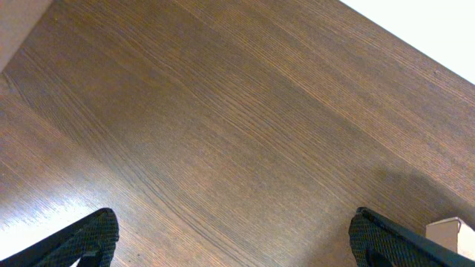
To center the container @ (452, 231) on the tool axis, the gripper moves 28.2 centimetres right and 18.1 centimetres down.
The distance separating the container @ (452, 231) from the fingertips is 37.0 centimetres.
